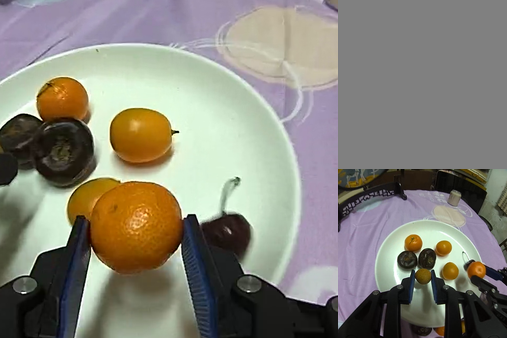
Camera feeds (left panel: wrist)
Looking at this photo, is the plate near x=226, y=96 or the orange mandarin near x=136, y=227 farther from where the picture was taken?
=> The plate
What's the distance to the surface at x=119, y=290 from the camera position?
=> 0.166 meters
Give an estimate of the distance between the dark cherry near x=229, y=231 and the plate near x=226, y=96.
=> 0.108 meters
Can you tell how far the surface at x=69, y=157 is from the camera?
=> 0.196 meters
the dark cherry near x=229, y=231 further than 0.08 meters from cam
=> Yes
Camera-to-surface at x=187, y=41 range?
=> 0.315 meters
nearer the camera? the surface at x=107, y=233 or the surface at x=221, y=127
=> The surface at x=107, y=233
